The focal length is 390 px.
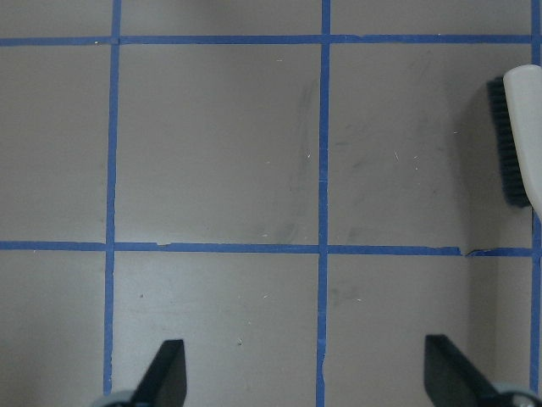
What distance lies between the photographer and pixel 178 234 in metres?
0.448

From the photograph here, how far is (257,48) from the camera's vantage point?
444 millimetres

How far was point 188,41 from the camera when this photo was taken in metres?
0.447

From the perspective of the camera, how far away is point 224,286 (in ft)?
1.467

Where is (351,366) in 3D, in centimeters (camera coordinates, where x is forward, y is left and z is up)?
(44.3, -8.9, -18.2)

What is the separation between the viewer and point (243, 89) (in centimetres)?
44.5

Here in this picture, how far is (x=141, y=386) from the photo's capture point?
0.371ft

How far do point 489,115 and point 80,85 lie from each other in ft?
1.521

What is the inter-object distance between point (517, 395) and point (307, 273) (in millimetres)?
342

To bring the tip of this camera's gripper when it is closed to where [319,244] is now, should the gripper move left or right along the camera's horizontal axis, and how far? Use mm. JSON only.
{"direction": "right", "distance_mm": 41}

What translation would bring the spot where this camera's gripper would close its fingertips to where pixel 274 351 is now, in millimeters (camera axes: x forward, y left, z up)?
(285, 9, -108)

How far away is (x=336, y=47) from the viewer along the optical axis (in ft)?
1.447

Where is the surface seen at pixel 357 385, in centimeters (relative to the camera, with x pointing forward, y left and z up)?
(44.3, -9.7, -20.3)

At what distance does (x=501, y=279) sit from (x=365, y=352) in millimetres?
172

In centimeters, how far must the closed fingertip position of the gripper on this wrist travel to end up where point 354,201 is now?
29.9

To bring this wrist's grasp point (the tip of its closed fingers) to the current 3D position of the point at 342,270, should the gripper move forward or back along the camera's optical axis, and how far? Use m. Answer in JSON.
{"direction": "forward", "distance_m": 0.282}

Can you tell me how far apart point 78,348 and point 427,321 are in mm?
399

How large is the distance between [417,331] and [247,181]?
0.254 metres

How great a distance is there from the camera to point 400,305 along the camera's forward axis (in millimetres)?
441

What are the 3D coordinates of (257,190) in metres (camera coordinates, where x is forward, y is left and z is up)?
(0.445, 0.016, 0.017)

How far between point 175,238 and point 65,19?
282mm

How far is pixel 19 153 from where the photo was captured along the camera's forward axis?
0.453m
